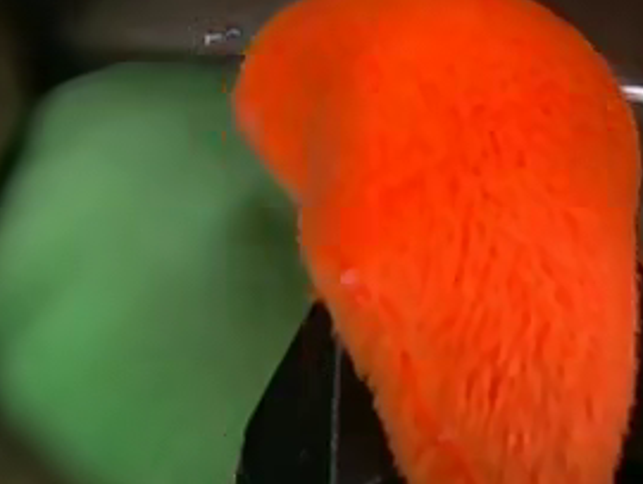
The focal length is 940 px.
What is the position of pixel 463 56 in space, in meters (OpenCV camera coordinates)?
(0.011, -0.014, 0.070)

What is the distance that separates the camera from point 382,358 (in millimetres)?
62

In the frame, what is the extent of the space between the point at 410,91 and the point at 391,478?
0.088 ft

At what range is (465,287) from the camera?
0.197 ft

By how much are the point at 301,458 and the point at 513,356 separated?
0.016 meters

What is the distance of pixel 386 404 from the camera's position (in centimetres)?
6.2

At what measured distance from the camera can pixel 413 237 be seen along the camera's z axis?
0.062m

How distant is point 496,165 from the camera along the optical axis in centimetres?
6.4

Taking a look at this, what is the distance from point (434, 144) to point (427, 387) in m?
0.017

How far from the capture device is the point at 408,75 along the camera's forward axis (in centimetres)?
6.9

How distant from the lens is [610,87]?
0.252ft

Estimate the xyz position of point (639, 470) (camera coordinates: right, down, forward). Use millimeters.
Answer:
(21, 15, 61)

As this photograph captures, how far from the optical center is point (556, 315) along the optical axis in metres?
0.061

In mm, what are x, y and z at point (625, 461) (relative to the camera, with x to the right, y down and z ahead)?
(20, 14, 62)

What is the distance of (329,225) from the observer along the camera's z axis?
0.218 ft
